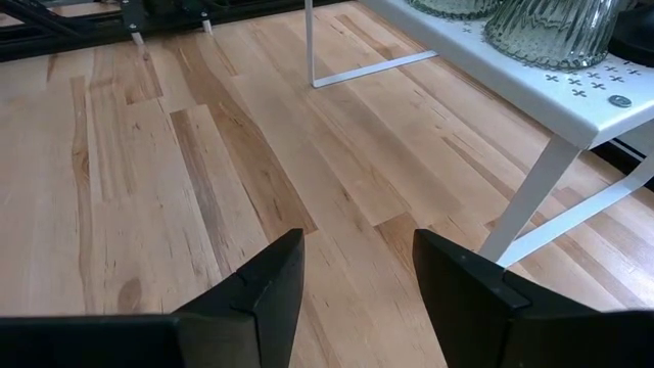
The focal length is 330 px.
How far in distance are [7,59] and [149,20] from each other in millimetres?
199

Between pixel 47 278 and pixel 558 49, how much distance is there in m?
0.388

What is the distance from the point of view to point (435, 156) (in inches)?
14.18

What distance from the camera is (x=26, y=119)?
38.7 cm

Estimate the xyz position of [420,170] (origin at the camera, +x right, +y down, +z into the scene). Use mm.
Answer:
(91, -15, 347)

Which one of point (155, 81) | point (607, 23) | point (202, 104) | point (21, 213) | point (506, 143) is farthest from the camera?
point (155, 81)

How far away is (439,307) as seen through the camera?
8.6cm

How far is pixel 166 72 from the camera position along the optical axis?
46.3 centimetres

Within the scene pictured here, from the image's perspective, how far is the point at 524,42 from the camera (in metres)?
0.184

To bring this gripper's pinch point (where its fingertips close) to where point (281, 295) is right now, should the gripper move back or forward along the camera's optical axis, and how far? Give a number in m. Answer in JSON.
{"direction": "back", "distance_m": 0.036}

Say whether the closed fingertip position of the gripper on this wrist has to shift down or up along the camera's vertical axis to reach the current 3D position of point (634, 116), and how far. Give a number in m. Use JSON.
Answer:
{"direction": "up", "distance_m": 0.052}

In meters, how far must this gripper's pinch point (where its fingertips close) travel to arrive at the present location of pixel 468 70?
0.146

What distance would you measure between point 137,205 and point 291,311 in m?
0.281

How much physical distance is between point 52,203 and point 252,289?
1.132 ft

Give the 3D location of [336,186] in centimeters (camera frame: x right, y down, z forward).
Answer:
(0.3, 0.2, 32.9)

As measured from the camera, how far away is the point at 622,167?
0.349 m

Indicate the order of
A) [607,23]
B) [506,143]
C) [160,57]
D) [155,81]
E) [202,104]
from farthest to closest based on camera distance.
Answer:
1. [160,57]
2. [155,81]
3. [202,104]
4. [506,143]
5. [607,23]

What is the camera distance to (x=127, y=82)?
443 mm

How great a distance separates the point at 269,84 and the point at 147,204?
22.6 cm

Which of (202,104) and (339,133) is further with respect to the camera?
(202,104)

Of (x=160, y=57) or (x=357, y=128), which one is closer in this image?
(x=357, y=128)

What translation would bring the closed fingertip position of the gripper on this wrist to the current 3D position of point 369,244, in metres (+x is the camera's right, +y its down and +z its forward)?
(0.020, 0.033, 0.176)

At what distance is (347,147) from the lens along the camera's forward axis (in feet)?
1.205

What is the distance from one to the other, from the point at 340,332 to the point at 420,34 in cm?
21.7

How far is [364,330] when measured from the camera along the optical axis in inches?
9.36

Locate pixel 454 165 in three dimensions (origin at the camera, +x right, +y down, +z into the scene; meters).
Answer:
(0.129, -0.021, 0.352)

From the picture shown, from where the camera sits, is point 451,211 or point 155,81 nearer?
point 451,211
